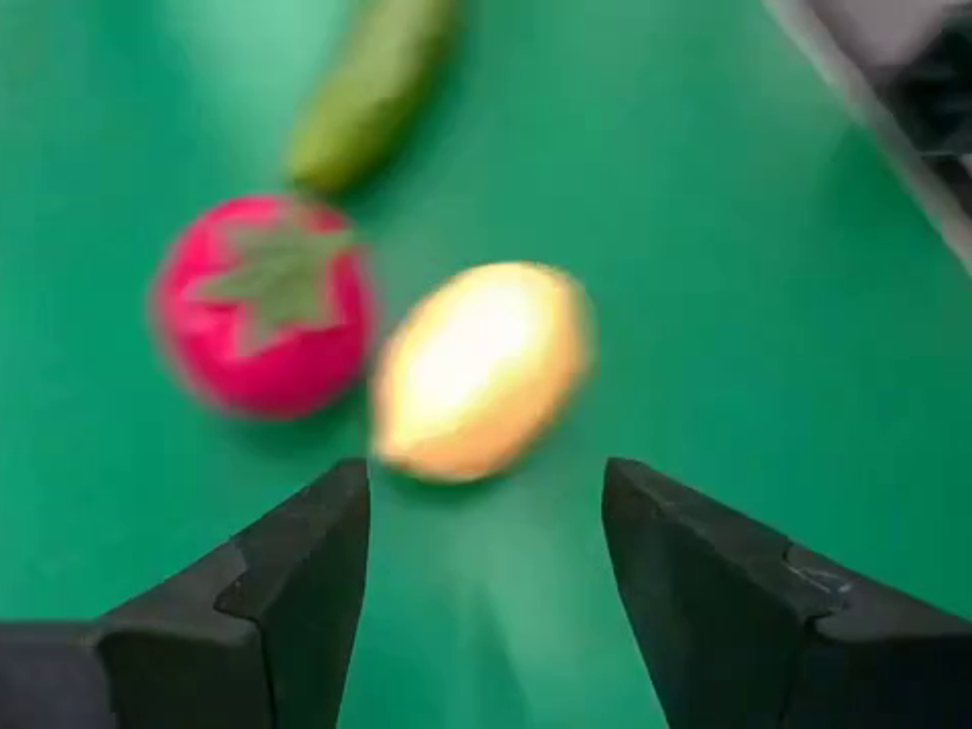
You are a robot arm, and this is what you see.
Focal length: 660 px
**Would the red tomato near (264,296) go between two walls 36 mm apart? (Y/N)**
N

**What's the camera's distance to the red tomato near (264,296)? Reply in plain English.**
It's about 185 mm away.

